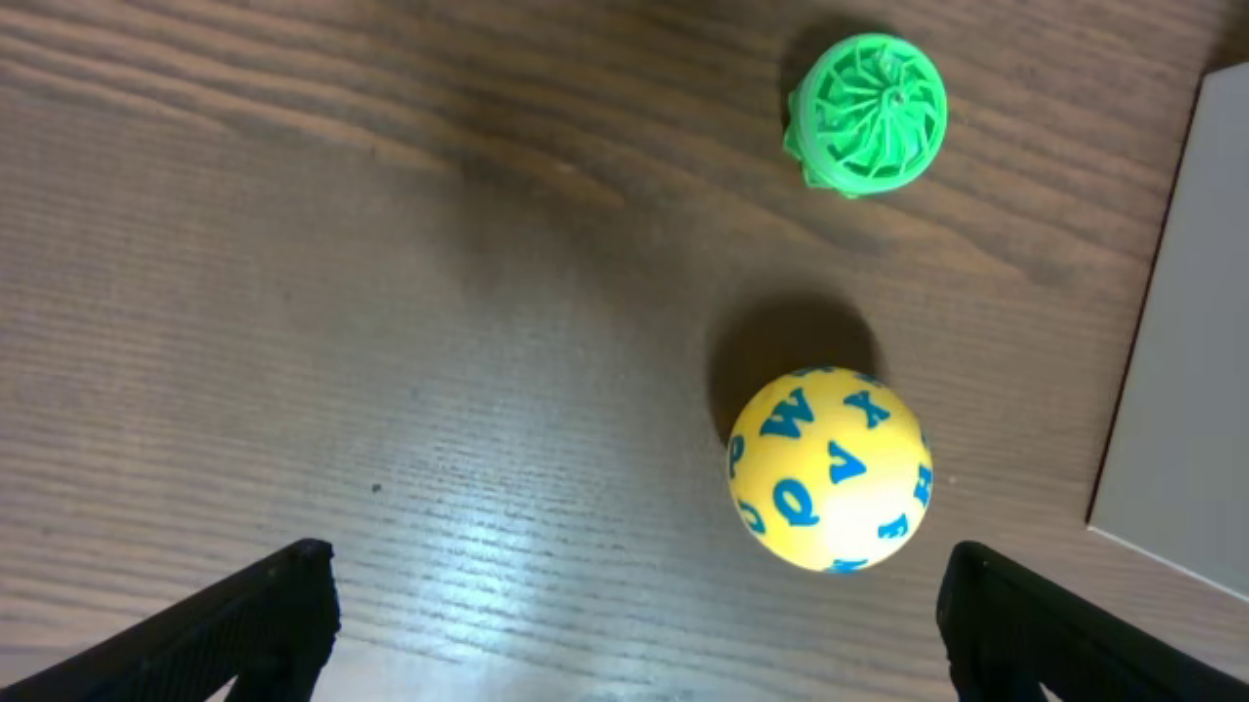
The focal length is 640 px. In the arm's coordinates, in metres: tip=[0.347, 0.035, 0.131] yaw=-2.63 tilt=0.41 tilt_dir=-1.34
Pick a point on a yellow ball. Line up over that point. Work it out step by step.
Yellow ball: pixel (830, 459)
Where the gripper would land: (582, 418)
Offset right in the picture ≈ 0.068 m
Offset up in the picture ≈ -0.001 m
Picture right, in the arm's axes = (cos(yaw), sin(yaw)) = (cos(-2.63), sin(-2.63)) = (-0.872, -0.490)
Picture up, in the arm's axes = (-sin(yaw), cos(yaw)) = (0.490, -0.872)
Move = offset right × picture right + offset up × picture up = 0.068 × (-0.872, -0.490) + (-0.001) × (0.490, -0.872) = (-0.060, -0.032) m
Target = tip + move = (0.347, 0.035) + (-0.060, -0.032) = (0.287, 0.003) m
Distance to move = √((-0.060)² + (-0.032)²) = 0.068 m
Lined up before moving (within 0.02 m)? 0.068 ≥ 0.02, so no
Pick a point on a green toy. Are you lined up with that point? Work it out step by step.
Green toy: pixel (869, 114)
Where the gripper would land: (582, 418)
Offset right in the picture ≈ 0.091 m
Offset up in the picture ≈ 0.106 m
Picture right, in the arm's axes = (cos(yaw), sin(yaw)) = (cos(-2.63), sin(-2.63)) = (-0.872, -0.490)
Picture up, in the arm's axes = (-sin(yaw), cos(yaw)) = (0.490, -0.872)
Move = offset right × picture right + offset up × picture up = 0.091 × (-0.872, -0.490) + 0.106 × (0.490, -0.872) = (-0.027, -0.137) m
Target = tip + move = (0.347, 0.035) + (-0.027, -0.137) = (0.320, -0.102) m
Distance to move = √((-0.027)² + (-0.137)²) = 0.140 m
Lined up (within 0.02 m)? 0.140 ≥ 0.02, so no
